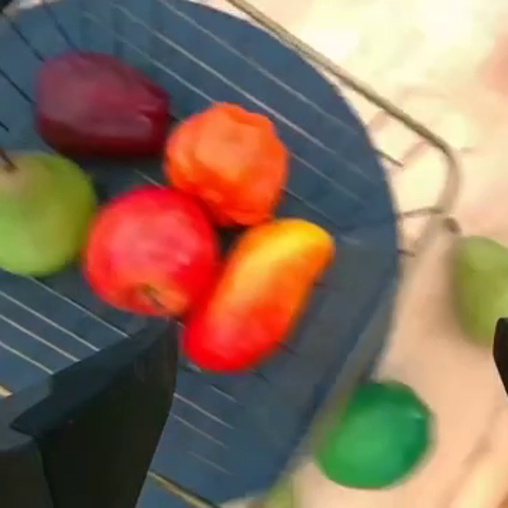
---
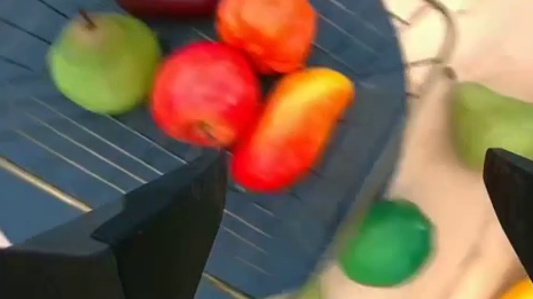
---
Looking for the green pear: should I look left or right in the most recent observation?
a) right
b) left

b

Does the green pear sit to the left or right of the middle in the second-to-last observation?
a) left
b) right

a

